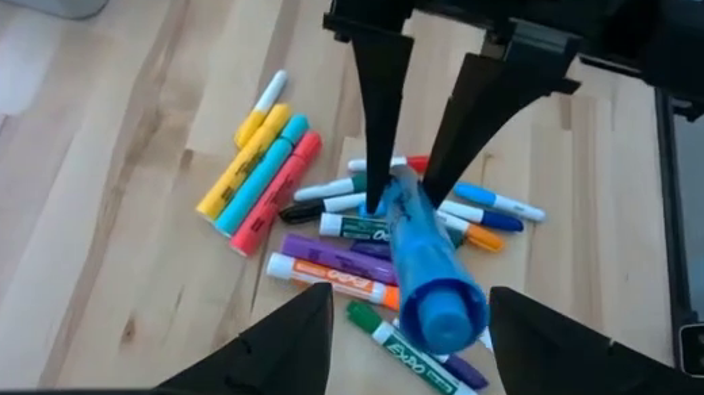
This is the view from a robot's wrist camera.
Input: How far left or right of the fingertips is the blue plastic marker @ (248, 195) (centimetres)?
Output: Approximately 10.8 centimetres left.
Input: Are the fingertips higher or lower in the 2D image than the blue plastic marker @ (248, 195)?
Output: In the 2D image, the fingertips appear lower than the blue plastic marker @ (248, 195).
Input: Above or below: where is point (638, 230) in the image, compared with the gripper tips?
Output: In the image, point (638, 230) is above the gripper tips.
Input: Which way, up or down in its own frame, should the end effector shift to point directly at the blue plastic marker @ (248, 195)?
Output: The gripper should go down.
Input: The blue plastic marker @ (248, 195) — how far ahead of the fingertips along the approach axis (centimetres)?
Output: 24.0 centimetres forward.
